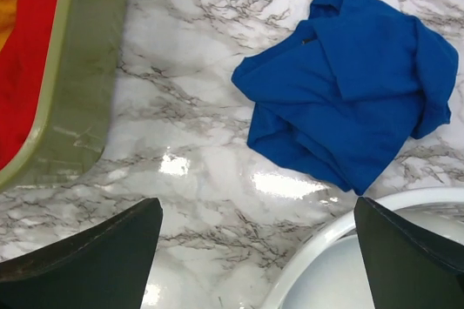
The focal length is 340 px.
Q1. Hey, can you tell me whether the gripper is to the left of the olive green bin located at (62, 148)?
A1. No

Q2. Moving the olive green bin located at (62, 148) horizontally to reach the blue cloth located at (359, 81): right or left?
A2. Right

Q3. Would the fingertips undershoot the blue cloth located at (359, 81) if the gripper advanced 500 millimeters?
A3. No

